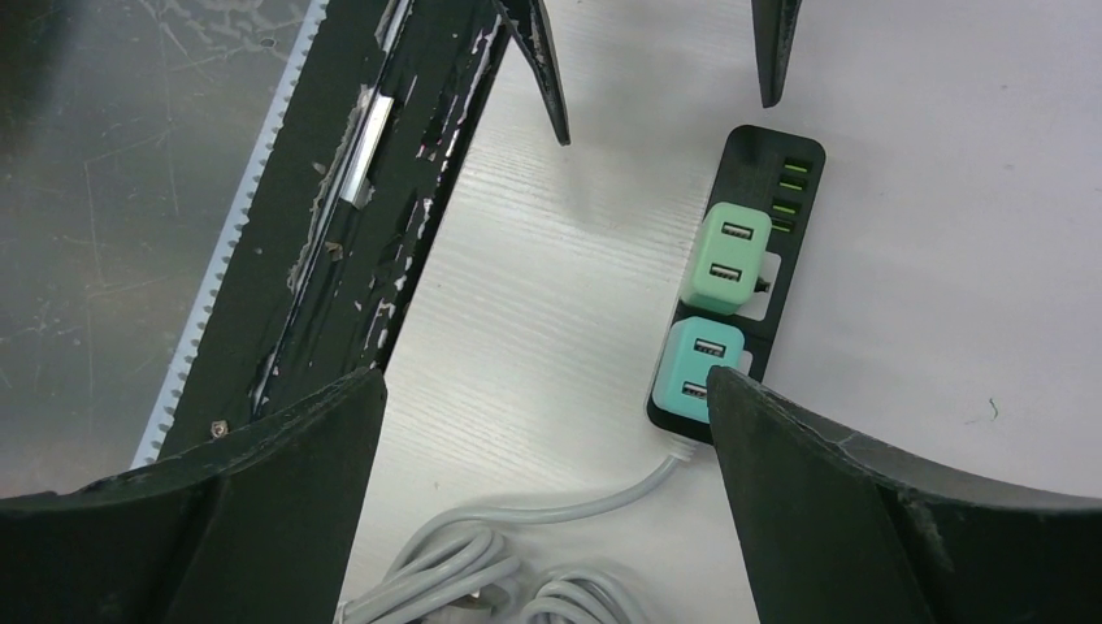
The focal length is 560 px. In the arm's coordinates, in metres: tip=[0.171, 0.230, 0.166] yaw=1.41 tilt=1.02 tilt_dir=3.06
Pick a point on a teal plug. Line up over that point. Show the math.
Teal plug: pixel (706, 343)
Where the gripper would land: (583, 383)
Error right in the image ≈ 0.055 m
Error up in the image ≈ 0.015 m
Image right, in the arm's axes = (cos(yaw), sin(yaw)) = (cos(1.41), sin(1.41)) = (0.160, 0.987)
Image up, in the arm's axes = (-sin(yaw), cos(yaw)) = (-0.987, 0.160)
Move = error right · image right + error up · image up = 0.055 · (0.160, 0.987) + 0.015 · (-0.987, 0.160) = (-0.006, 0.057) m
New position = tip + move = (0.171, 0.230) + (-0.006, 0.057) = (0.165, 0.287) m
Distance to move = √((-0.006)² + 0.057²) = 0.057 m
Lined up before moving (within 0.02 m)? 0.057 ≥ 0.02, so no
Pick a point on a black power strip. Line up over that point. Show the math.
Black power strip: pixel (775, 161)
Where the gripper would land: (583, 383)
Error right in the image ≈ 0.098 m
Error up in the image ≈ 0.107 m
Image right, in the arm's axes = (cos(yaw), sin(yaw)) = (cos(1.41), sin(1.41)) = (0.160, 0.987)
Image up, in the arm's axes = (-sin(yaw), cos(yaw)) = (-0.987, 0.160)
Move = error right · image right + error up · image up = 0.098 · (0.160, 0.987) + 0.107 · (-0.987, 0.160) = (-0.090, 0.114) m
New position = tip + move = (0.171, 0.230) + (-0.090, 0.114) = (0.081, 0.344) m
Distance to move = √((-0.090)² + 0.114²) = 0.145 m
Lined up before moving (within 0.02 m)? 0.145 ≥ 0.02, so no
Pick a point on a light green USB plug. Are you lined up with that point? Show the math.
Light green USB plug: pixel (732, 234)
Where the gripper would land: (583, 383)
Error right in the image ≈ 0.067 m
Error up in the image ≈ 0.058 m
Image right, in the arm's axes = (cos(yaw), sin(yaw)) = (cos(1.41), sin(1.41)) = (0.160, 0.987)
Image up, in the arm's axes = (-sin(yaw), cos(yaw)) = (-0.987, 0.160)
Move = error right · image right + error up · image up = 0.067 · (0.160, 0.987) + 0.058 · (-0.987, 0.160) = (-0.047, 0.075) m
New position = tip + move = (0.171, 0.230) + (-0.047, 0.075) = (0.124, 0.305) m
Distance to move = √((-0.047)² + 0.075²) = 0.089 m
Lined up (within 0.02 m)? 0.089 ≥ 0.02, so no
